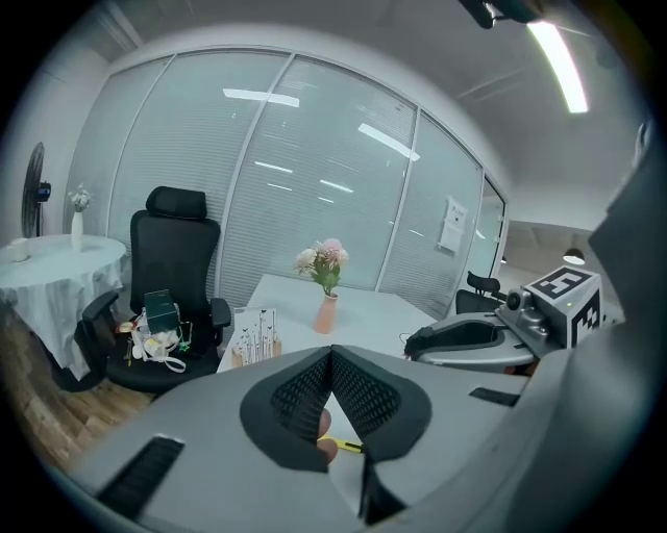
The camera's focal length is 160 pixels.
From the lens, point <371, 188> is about 1.007 meters away.
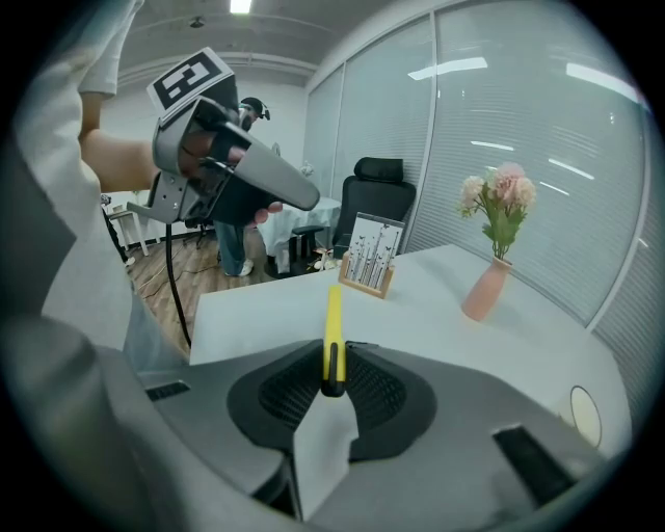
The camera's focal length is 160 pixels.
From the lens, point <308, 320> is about 0.233 meters away.
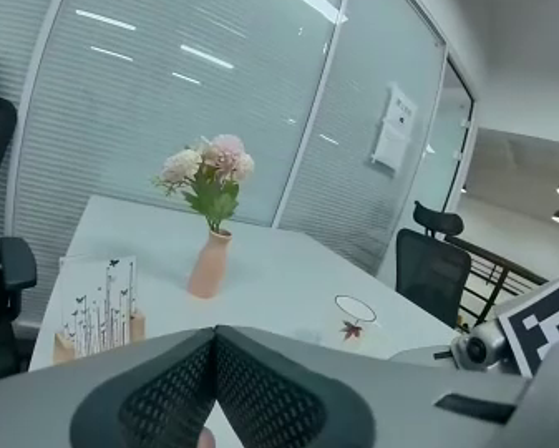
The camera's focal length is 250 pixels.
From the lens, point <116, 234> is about 0.536 meters away.
